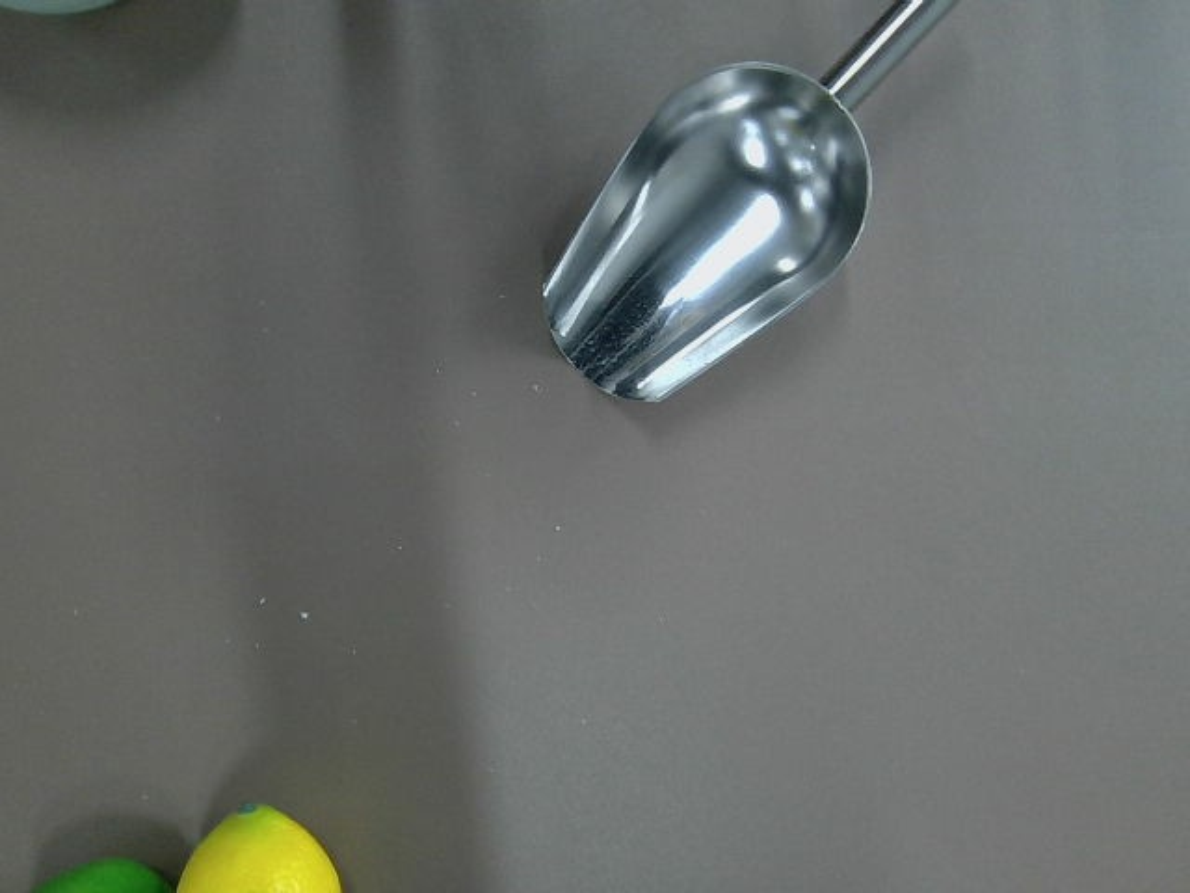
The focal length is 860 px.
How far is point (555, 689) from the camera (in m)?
0.385
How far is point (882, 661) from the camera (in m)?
0.386
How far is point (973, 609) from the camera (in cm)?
38.6
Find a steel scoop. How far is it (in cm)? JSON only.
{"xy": [716, 224], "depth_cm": 35.5}
